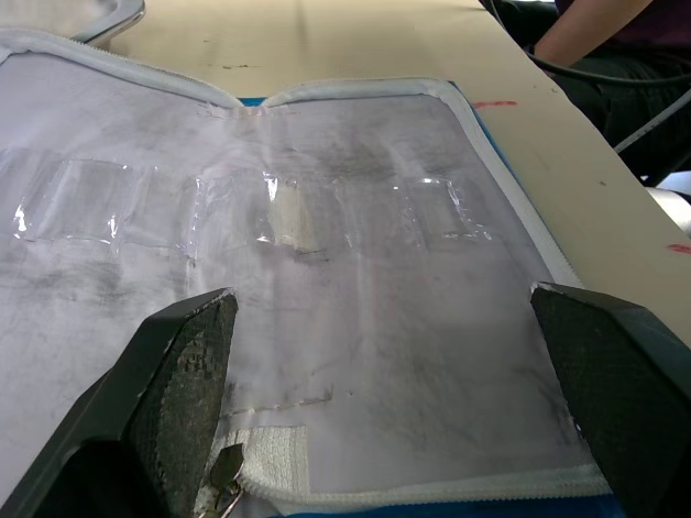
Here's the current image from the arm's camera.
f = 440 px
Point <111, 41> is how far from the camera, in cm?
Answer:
Approx. 21 cm
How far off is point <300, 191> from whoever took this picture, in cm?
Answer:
Approx. 12 cm
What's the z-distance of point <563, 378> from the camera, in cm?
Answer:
Approx. 9 cm
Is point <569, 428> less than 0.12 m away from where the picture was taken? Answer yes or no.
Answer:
Yes
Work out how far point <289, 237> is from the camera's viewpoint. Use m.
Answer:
Approx. 0.11 m
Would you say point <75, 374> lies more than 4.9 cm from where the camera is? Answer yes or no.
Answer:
Yes
